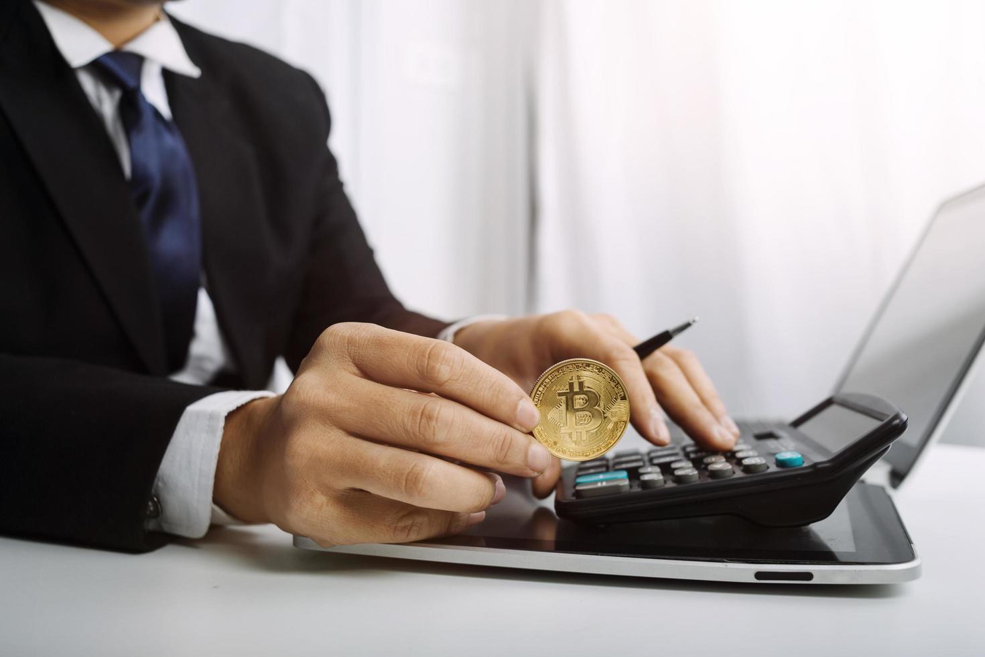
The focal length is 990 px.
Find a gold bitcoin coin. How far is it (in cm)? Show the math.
Position in the image: (580, 409)
Opposite edges: (580, 359), (580, 460)
Size in the image = 460 - 359 = 101 px
Physical size ≈ 4.1 cm
Distance = focal length · physical size / size in the image = 990 · 4.1 / 101 = 40.2 cm
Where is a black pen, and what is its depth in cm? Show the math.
Position in the image: (660, 339)
Opposite edges: (636, 354), (697, 319)
Size in the image = √((697 - 636)² + (354 - 319)²) = 70 px
Physical size ≈ 3.4 cm
Distance = focal length · physical size / size in the image = 990 · 3.4 / 70 = 48.1 cm
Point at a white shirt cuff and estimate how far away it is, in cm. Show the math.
Position in the image: (196, 465)
Opposite edges: (172, 532), (222, 392)
Size in the image = √((222 - 172)² + (532 - 392)²) = 149 px
Physical size ≈ 6.4 cm
Distance = focal length · physical size / size in the image = 990 · 6.4 / 149 = 42.5 cm
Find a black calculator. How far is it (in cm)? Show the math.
Position in the image: (741, 472)
Opposite edges: (555, 505), (900, 434)
Size in the image = √((900 - 555)² + (505 - 434)²) = 352 px
Physical size ≈ 13.9 cm
Distance = focal length · physical size / size in the image = 990 · 13.9 / 352 = 39.1 cm
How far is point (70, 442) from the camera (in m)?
0.433
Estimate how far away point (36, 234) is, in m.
0.612
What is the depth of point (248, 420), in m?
0.424
